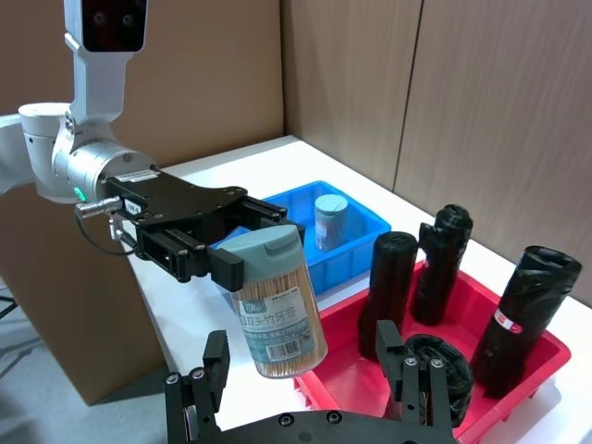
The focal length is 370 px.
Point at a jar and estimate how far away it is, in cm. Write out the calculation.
Location: (276, 306)
Opposite edges: (236, 313), (312, 294)
Size in pixels = sqrt((312 - 236)^2 + (313 - 294)^2) = 78 px
Physical size: about 4.5 cm
Distance = focal length * physical size / size in pixels = 370 * 4.5 / 78 = 21.3 cm
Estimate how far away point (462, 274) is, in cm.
44.7
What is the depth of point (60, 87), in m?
0.65
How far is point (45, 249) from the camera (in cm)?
76.4
